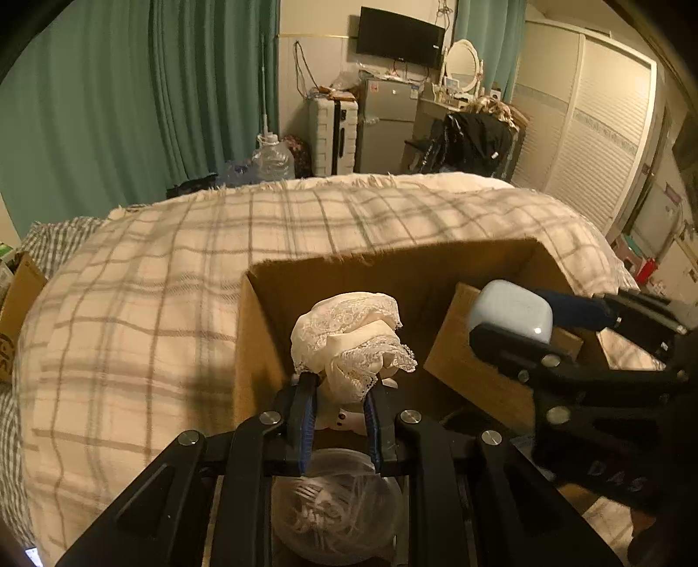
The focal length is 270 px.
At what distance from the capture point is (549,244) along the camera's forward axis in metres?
0.254

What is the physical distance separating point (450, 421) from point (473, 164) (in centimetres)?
131.5

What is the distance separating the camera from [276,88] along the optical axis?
58.22 inches

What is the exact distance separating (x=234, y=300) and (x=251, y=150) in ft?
6.686

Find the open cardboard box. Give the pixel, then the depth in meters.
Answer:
(393, 266), 0.162 meters

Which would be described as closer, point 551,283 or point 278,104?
point 551,283

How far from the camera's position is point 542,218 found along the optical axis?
27.6cm

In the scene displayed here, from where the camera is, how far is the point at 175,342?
7.47 inches

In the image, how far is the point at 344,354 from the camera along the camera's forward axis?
92 mm

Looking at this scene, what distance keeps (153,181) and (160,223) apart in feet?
5.354

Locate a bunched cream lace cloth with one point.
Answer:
(351, 338)

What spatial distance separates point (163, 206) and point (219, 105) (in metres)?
1.809

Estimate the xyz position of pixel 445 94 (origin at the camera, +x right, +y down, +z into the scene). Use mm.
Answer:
(840, -1616, 1544)

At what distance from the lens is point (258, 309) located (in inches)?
6.02

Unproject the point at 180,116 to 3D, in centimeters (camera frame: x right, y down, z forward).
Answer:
(-116.9, -134.6, 138.5)

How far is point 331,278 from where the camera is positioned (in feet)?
0.522

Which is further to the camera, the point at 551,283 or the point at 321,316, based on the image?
the point at 551,283

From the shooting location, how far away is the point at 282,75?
140.6 cm

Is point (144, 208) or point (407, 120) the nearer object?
point (144, 208)
